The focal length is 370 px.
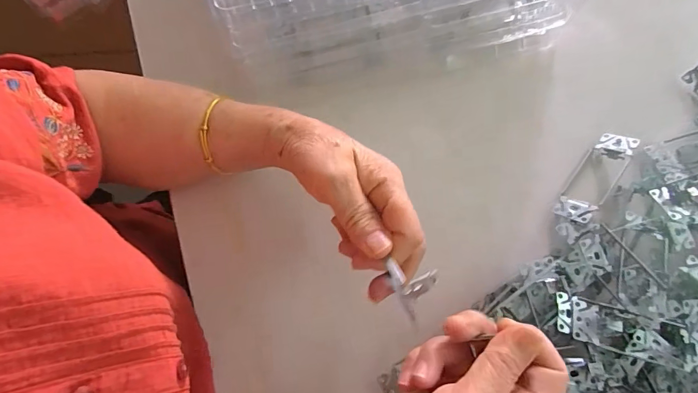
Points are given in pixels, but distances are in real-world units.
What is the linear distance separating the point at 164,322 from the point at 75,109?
182 millimetres

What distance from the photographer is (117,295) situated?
21.9 cm

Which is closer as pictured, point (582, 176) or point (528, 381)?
point (528, 381)

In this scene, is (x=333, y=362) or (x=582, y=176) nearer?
(x=333, y=362)

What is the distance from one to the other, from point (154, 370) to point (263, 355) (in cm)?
12.8

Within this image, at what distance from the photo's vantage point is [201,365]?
1.052 ft

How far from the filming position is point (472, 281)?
354 mm

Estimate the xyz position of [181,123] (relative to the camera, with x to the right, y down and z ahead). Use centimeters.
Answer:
(-13.5, -5.9, 30.1)

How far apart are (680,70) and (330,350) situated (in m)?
0.473

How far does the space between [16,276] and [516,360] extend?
10.91 inches

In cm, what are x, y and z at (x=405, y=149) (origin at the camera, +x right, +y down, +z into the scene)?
(5.8, -4.8, 38.1)

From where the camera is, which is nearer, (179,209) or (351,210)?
(351,210)

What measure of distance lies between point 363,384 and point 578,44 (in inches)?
16.40

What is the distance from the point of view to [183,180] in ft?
1.124

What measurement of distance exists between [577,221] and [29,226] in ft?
1.380

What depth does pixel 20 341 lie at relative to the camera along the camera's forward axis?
18.2 cm

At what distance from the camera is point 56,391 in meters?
0.189

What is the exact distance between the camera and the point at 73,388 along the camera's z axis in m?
0.195

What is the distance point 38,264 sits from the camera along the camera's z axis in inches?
7.68

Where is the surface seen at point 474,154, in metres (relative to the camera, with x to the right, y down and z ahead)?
(0.126, -0.042, 0.374)

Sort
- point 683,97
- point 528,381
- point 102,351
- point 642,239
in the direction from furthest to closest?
point 683,97
point 642,239
point 528,381
point 102,351

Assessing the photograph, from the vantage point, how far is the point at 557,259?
0.328 metres

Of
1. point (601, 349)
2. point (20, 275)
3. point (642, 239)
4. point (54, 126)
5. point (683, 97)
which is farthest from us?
point (683, 97)
